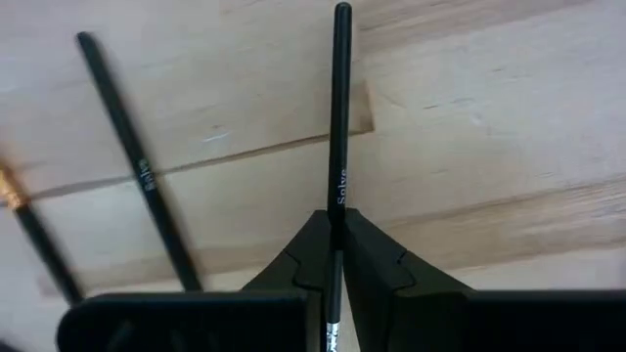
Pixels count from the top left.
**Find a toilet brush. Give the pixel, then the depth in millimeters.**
Not in frame.

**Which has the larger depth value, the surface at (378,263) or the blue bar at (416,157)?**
Not in frame.

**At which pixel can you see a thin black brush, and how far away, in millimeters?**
(340,116), 104 millimeters

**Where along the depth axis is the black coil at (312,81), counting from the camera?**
Not in frame.

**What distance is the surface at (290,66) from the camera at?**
About 118 millimeters.

